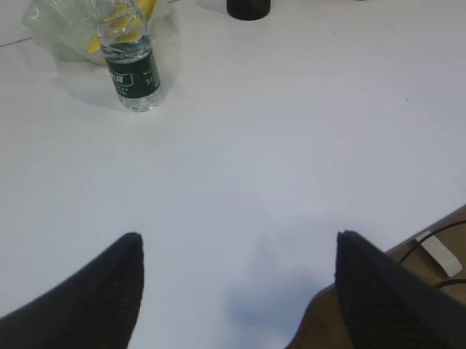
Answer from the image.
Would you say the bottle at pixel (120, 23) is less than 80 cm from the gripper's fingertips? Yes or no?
yes
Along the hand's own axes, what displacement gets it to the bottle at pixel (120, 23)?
12.9 cm left, then 7.3 cm up, then 32.5 cm forward
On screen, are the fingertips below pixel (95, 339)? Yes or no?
no
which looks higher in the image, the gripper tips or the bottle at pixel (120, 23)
the bottle at pixel (120, 23)
